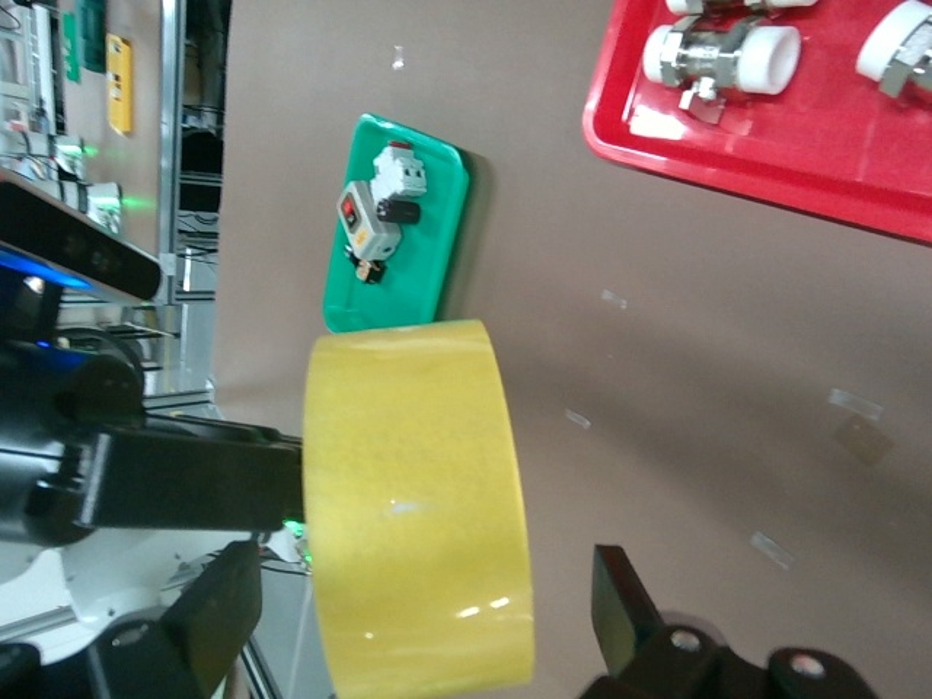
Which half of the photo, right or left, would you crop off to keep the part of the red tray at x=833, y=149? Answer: left
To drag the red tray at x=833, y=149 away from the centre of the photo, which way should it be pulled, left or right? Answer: right
